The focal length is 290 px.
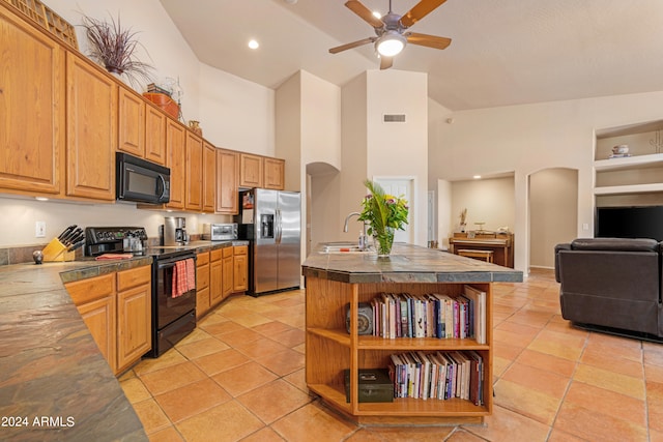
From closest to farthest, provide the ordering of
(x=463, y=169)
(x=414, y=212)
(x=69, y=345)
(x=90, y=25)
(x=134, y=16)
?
(x=69, y=345)
(x=90, y=25)
(x=134, y=16)
(x=414, y=212)
(x=463, y=169)

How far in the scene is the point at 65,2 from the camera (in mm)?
2385

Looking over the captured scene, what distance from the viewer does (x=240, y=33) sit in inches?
169

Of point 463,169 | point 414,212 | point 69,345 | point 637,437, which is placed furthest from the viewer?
point 463,169

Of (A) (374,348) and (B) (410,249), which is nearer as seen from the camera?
(A) (374,348)

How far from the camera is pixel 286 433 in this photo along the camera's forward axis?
1.65 meters

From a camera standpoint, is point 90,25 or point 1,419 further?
point 90,25

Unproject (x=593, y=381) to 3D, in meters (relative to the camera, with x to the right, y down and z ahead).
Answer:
(1.94, 1.19, 2.18)

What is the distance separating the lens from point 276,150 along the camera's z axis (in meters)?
5.75

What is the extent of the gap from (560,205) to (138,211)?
28.0 ft

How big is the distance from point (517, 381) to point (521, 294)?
320 centimetres

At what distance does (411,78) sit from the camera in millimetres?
5438

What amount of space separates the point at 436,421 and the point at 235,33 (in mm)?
5066

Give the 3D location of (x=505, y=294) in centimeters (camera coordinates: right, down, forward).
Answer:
(288, 122, 488)

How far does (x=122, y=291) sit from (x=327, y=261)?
1.53 meters

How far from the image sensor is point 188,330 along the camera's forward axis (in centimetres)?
304

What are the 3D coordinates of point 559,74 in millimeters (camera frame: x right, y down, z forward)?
(3953, -2546, 5094)

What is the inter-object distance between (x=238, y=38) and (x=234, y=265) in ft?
11.1

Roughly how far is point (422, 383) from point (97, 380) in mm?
1712

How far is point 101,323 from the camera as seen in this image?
6.42 feet

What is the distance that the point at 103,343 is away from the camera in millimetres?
1975

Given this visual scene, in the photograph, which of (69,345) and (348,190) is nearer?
(69,345)

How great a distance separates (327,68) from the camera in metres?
5.25
